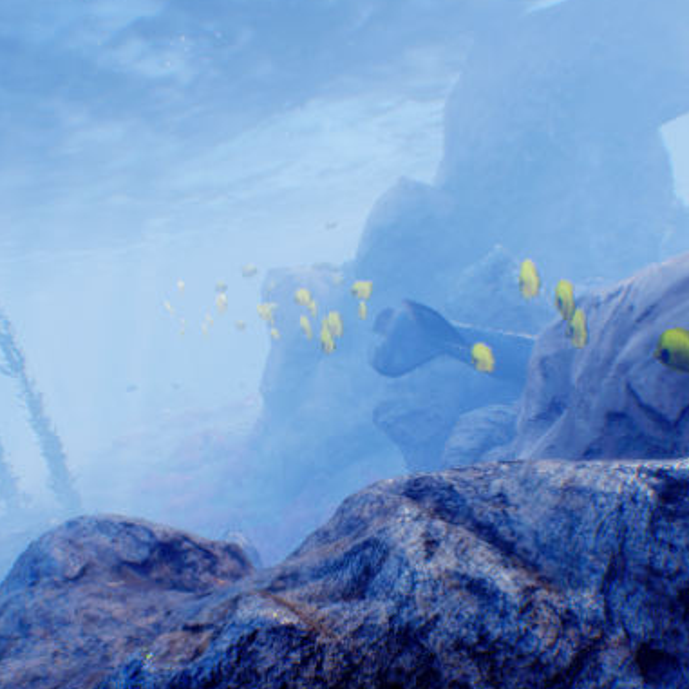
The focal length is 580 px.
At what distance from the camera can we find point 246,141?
92.8 ft

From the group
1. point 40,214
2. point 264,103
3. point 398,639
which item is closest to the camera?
point 398,639

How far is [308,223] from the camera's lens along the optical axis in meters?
59.4

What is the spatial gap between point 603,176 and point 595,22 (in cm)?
505

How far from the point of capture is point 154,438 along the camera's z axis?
1290 inches

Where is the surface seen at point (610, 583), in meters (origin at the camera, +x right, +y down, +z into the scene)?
(1.26, 1.14, 2.60)

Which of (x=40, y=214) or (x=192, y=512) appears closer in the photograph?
(x=192, y=512)

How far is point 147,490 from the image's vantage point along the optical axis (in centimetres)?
2503

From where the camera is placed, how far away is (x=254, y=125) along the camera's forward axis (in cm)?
2636

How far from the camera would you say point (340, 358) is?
23.2m

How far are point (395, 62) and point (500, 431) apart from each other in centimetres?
1671

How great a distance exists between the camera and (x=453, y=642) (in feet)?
7.15

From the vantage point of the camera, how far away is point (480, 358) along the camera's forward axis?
7801 millimetres

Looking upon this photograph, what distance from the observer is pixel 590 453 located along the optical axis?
6.03 meters

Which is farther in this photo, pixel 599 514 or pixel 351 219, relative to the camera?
pixel 351 219

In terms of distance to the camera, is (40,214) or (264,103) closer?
(264,103)

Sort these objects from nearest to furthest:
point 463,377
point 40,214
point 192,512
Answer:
point 463,377 < point 192,512 < point 40,214

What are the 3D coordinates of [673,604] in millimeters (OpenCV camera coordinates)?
(1527, 1211, 2522)

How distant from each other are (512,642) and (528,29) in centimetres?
2435

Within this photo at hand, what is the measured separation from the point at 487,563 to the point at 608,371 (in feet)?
13.2

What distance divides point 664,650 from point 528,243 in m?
22.2

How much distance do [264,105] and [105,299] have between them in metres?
61.4

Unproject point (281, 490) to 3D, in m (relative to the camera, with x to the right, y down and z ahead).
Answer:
(-2.42, 5.69, 21.53)
